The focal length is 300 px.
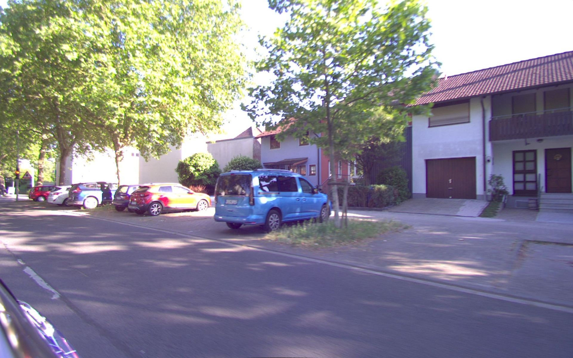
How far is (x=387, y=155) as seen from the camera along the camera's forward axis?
49.5ft

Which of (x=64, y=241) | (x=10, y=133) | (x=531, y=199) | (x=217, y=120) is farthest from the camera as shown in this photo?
(x=10, y=133)

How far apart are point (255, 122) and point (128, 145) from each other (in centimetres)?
1242

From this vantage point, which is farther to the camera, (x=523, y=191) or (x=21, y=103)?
(x=21, y=103)

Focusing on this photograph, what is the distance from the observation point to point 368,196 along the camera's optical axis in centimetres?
1482

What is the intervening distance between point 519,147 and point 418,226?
31.8 feet

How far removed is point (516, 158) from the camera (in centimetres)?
1499

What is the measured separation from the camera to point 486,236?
300 inches

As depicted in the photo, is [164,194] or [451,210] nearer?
[451,210]

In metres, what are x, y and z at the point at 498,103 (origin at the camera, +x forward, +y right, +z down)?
(15.43, 11.21, -3.75)

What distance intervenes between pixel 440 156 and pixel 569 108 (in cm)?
559

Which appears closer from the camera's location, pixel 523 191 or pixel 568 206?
pixel 568 206

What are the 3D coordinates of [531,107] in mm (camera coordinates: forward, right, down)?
(14575, 12212, -3370)

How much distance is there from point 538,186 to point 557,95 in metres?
4.17

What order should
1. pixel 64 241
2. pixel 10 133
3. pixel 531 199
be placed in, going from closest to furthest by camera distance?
1. pixel 64 241
2. pixel 531 199
3. pixel 10 133

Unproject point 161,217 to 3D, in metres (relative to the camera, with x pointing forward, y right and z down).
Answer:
(13.55, -5.48, 1.74)

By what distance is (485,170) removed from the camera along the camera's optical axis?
14676mm

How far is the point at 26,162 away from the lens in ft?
149

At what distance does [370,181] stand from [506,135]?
6.56m

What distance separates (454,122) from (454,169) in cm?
243

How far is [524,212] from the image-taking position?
12.4m

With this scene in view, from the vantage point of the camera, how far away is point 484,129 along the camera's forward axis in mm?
14675

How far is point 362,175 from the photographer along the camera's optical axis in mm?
19141
